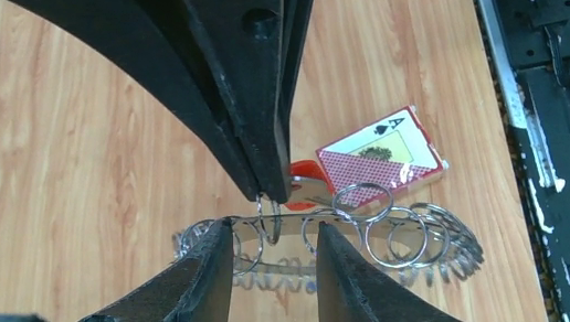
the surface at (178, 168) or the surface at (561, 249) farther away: The surface at (178, 168)
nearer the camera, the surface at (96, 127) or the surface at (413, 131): The surface at (413, 131)
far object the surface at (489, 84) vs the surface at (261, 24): The surface at (489, 84)
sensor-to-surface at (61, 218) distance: 50.6 cm
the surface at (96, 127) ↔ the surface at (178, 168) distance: 12.3 cm
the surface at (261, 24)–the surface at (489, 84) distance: 36.9 cm
